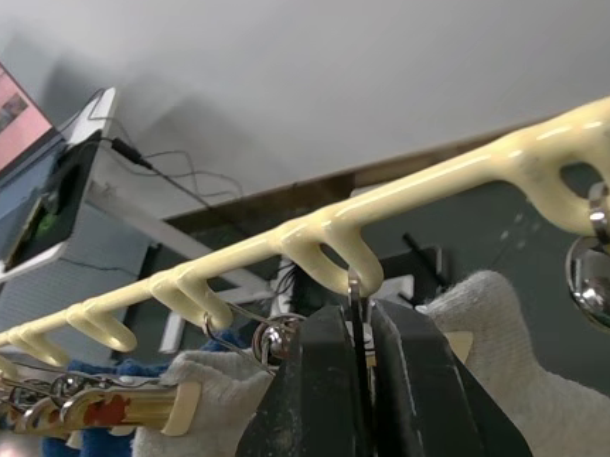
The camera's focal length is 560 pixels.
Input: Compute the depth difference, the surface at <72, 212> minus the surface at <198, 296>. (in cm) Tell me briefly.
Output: The gap is 87.6 cm.
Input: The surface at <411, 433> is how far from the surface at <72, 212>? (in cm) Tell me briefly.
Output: Looks like 102.7 cm.
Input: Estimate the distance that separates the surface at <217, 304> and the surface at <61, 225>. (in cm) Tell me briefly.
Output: Estimated: 98.0 cm.
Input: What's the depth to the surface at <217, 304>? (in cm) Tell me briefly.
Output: I'd estimate 12.0 cm.
